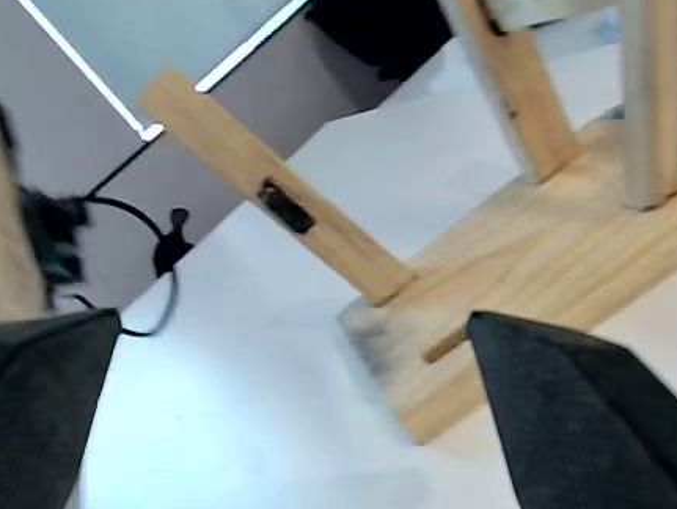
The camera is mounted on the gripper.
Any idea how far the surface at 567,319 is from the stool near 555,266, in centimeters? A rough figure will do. 4 centimeters
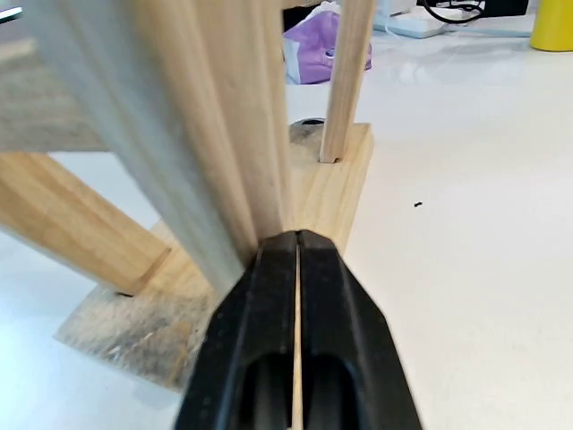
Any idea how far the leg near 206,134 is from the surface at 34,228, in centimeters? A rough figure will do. 11 centimeters
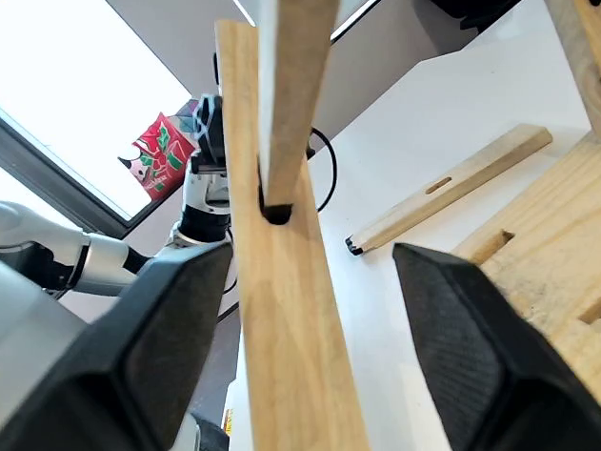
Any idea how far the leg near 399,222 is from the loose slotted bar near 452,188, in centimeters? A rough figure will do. 7 centimeters
